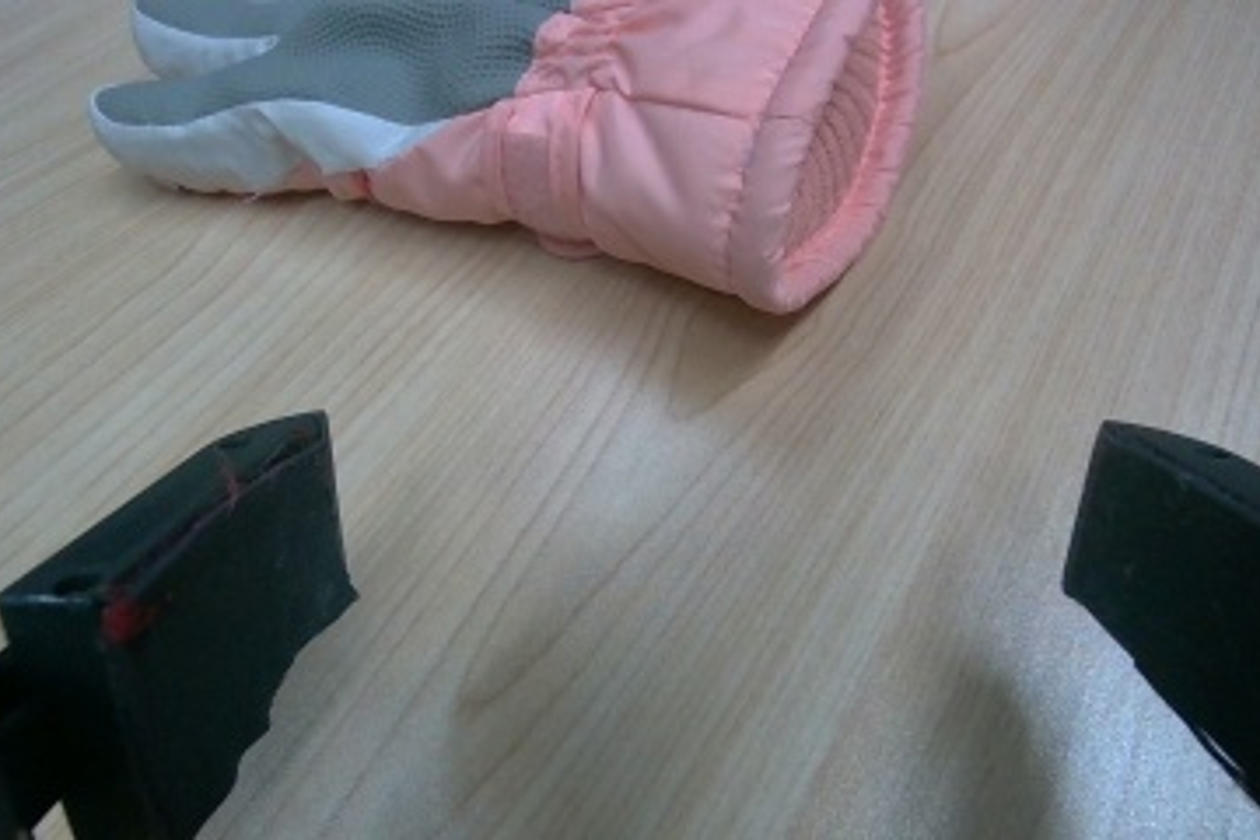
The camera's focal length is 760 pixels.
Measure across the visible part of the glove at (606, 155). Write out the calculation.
Physical size ≈ 18.5 cm
Endpoints: (117, 155), (901, 155)
Size in the image = 901 − 117 = 784 px
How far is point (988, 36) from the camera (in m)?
0.193
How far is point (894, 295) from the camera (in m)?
0.146
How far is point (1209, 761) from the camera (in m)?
0.095
